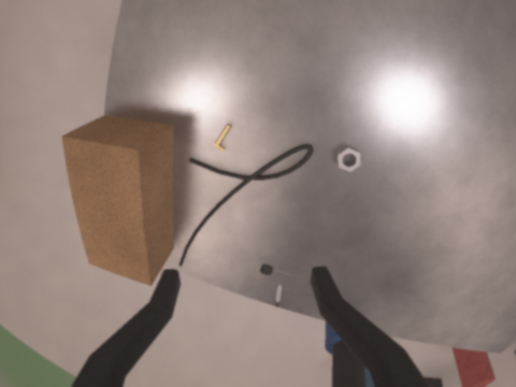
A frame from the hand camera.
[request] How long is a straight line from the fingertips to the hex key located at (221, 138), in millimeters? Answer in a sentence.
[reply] The gap between the jaw tips and the hex key located at (221, 138) is about 219 mm.
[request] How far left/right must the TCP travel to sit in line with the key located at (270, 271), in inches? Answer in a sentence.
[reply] The left-right offset of the key located at (270, 271) with respect to the end effector is 1.5 in right.
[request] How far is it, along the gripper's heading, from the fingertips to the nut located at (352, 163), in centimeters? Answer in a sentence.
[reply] The axial distance from the jaws to the nut located at (352, 163) is 18.3 cm.
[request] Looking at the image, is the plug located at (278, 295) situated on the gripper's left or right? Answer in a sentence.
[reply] For alignment with the plug located at (278, 295), the direction of travel is right.
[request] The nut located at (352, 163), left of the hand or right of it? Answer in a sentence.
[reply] To center on the nut located at (352, 163), the arm must translate right.
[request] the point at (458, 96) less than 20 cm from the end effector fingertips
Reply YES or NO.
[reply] NO
